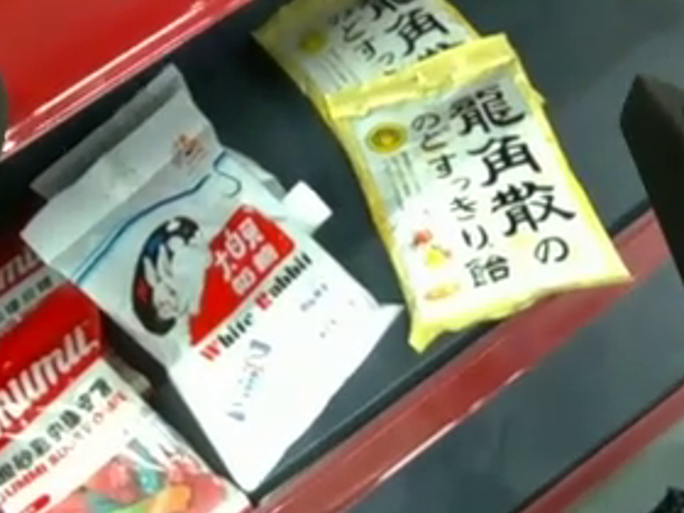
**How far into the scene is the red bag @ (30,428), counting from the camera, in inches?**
18.9 inches from the camera.

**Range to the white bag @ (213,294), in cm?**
I'd say 50.0 centimetres.

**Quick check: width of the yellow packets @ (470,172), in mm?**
Close to 124 millimetres.

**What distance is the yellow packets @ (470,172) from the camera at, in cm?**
The yellow packets @ (470,172) sits about 52.0 centimetres away.

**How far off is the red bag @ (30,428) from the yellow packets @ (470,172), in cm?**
Around 31.4 centimetres, point to point.

